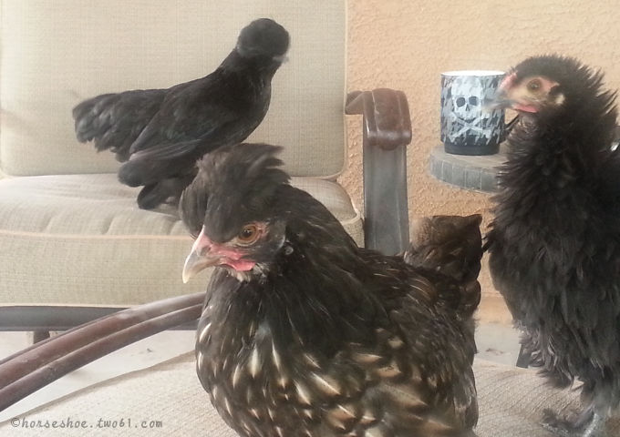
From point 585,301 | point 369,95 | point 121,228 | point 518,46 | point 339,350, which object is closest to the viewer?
point 339,350

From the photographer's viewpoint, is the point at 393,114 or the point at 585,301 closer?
the point at 585,301

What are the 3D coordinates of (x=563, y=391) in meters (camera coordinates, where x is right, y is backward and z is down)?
(0.35, -0.89, 0.24)

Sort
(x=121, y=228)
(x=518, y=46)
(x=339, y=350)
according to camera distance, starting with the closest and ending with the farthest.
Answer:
(x=339, y=350) → (x=121, y=228) → (x=518, y=46)

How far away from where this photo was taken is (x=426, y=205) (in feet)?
5.30

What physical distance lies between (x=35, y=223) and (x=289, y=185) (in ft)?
2.25

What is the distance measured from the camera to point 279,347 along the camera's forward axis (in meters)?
0.50

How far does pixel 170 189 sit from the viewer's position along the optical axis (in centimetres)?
107

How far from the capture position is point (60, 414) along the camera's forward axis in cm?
75

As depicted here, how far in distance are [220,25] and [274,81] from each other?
162mm

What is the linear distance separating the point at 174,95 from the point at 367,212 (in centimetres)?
40

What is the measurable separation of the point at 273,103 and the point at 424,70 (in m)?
0.39

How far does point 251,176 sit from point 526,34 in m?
1.21

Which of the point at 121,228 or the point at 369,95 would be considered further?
the point at 369,95

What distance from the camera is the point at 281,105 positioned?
138 cm

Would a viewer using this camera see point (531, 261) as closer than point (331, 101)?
Yes

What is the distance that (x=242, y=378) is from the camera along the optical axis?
1.66ft

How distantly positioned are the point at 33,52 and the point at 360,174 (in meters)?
0.78

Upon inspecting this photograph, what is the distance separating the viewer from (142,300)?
3.33ft

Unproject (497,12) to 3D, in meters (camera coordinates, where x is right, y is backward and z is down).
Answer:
(0.42, -1.47, -0.46)

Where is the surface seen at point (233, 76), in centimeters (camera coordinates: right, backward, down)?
(-13, -110, -24)

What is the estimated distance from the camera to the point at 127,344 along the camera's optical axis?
70 cm

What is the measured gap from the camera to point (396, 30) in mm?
1508
